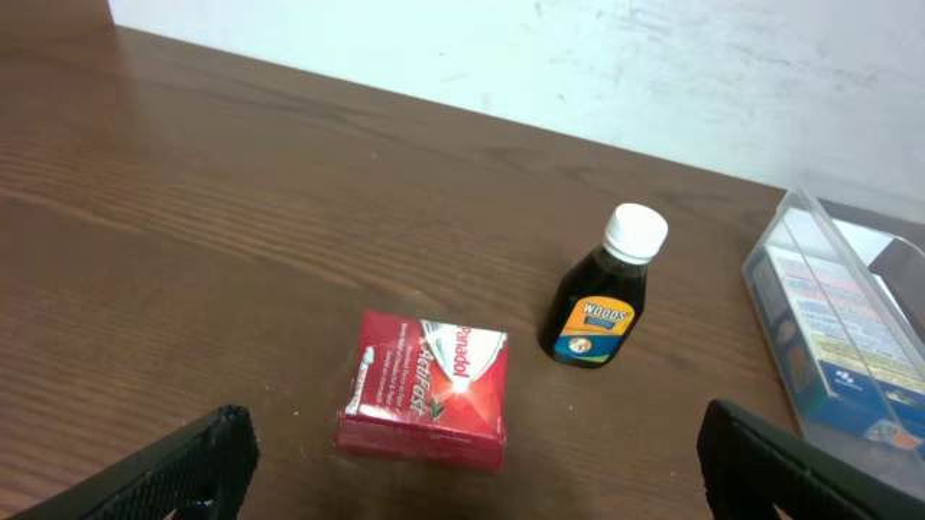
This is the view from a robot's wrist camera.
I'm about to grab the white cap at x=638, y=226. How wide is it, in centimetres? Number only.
2.9

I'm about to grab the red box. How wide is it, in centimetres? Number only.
7.6

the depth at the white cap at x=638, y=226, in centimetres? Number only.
25.1

